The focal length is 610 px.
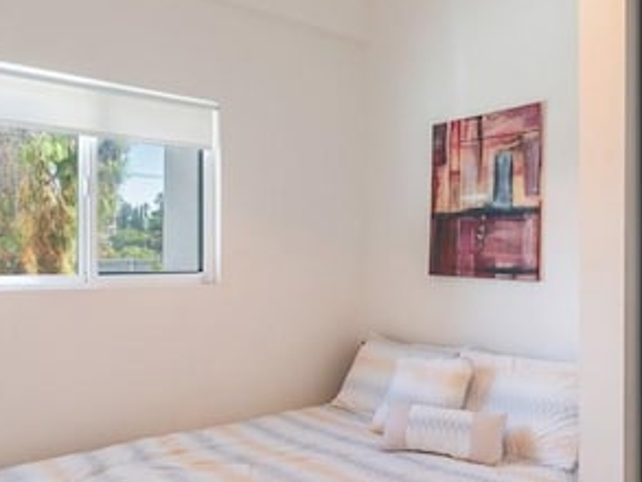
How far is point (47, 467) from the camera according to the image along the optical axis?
226 centimetres

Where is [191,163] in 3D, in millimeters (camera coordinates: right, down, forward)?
(-675, -395, 3232)

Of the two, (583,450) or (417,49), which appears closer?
(583,450)

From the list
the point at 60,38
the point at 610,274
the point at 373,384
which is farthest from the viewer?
the point at 373,384

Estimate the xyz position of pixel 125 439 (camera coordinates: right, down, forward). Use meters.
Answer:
(-0.91, 0.93, 2.79)

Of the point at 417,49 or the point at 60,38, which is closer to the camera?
the point at 60,38

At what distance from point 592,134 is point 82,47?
2.12 meters

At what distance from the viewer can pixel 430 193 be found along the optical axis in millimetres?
3410

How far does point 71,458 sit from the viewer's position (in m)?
2.36

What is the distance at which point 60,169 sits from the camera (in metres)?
2.81

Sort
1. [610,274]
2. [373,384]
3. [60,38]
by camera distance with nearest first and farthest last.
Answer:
[610,274], [60,38], [373,384]

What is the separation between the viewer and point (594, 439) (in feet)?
5.87

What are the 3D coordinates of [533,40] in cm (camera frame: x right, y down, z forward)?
(99, -93, 295)

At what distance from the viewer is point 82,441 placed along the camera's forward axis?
266 cm

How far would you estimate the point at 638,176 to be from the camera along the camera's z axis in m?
1.78

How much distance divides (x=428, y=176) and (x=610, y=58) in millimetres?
1666

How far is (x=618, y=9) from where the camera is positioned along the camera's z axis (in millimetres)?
1787

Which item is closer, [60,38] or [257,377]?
[60,38]

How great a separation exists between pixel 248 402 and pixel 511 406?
138 cm

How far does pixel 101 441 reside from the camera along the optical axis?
272 cm

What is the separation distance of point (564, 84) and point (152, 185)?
201cm

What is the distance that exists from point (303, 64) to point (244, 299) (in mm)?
1372

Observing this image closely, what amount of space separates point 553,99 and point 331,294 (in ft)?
5.21
